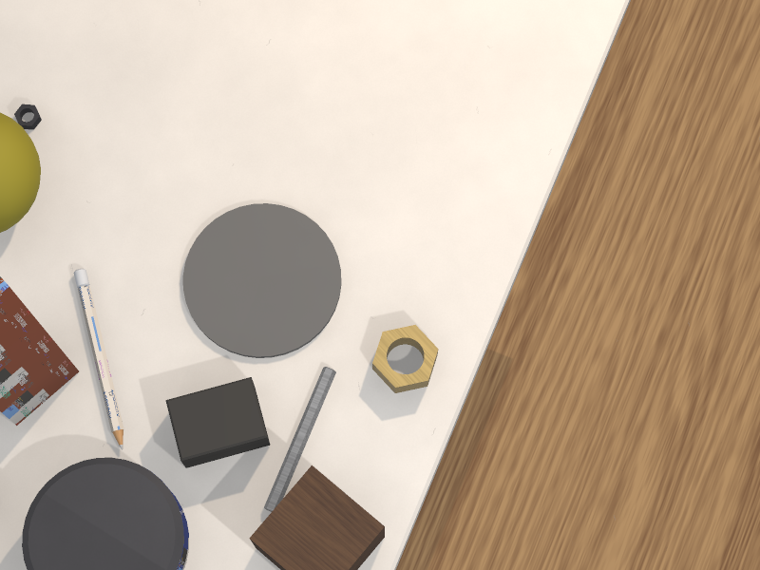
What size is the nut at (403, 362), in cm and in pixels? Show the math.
True size ≈ 3.9 cm
Endpoints: (394, 392), (415, 325)
Size in pixels = √((415 - 394)² + (392 - 325)²) = 70 px
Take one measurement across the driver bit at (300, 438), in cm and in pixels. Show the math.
True size ≈ 8.4 cm
Endpoints: (270, 510), (330, 368)
Size in pixels = √((330 - 270)² + (510 - 368)²) = 154 px
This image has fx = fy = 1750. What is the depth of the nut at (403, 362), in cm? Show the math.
Distance from the camera = focal length · true size / size in pixels = 1750 · 3.9 / 70 = 97.5 cm
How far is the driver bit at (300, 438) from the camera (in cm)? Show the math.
Distance from the camera = focal length · true size / size in pixels = 1750 · 8.4 / 154 = 95.5 cm
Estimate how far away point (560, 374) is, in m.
1.72
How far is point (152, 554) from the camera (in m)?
0.91
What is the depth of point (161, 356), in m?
0.97
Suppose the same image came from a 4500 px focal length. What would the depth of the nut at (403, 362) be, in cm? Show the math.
Distance from the camera = focal length · true size / size in pixels = 4500 · 3.9 / 70 = 250.7 cm
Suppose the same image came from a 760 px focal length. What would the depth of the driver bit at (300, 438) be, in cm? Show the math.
Distance from the camera = focal length · true size / size in pixels = 760 · 8.4 / 154 = 41.5 cm
